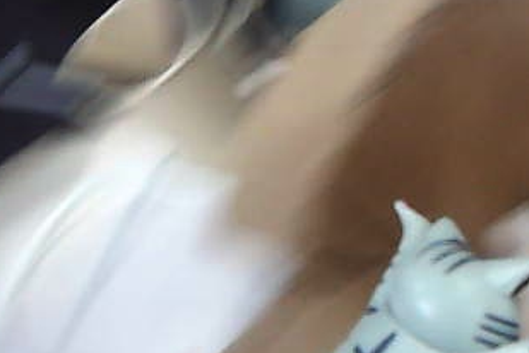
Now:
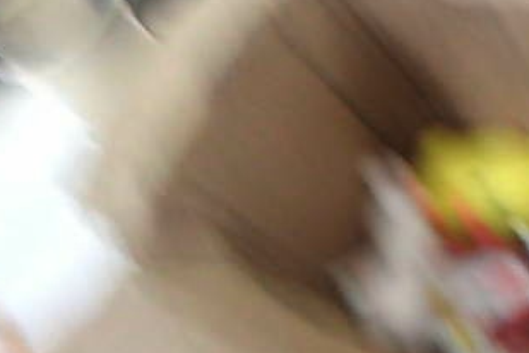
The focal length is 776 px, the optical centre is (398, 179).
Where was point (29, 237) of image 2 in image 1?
[113, 289]
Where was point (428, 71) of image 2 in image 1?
out of view
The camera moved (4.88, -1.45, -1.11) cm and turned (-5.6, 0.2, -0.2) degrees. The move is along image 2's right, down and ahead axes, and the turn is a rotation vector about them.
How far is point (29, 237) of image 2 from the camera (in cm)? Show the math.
In image 1: (113, 289)
Lens distortion: small
With the camera's turn undone = (113, 289) rotated by (5.6, -0.2, 0.2) degrees = (112, 212)
Shift in x = 112 - 29 = 83 px
Pixels from centre = 112 - 398 = -286 px
Depth = (focal length * move right - pixels from centre * move ahead) / shift = (776 * 4.88 - (-286) * (-1.11)) / 83 = (3786.88 - 317.46) / 83 = 3469.42 / 83 = 41.8 cm
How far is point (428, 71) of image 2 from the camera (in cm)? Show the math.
In image 1: out of view, so can't triangulate
Depth: about 25.8 cm
